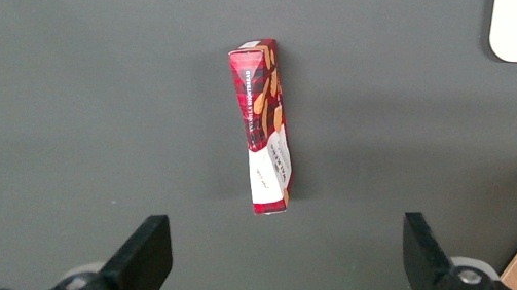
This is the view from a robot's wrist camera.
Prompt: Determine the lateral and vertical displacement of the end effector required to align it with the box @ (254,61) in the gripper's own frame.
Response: Left 54 millimetres and up 35 millimetres.

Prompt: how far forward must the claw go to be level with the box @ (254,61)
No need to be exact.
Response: 308 millimetres.

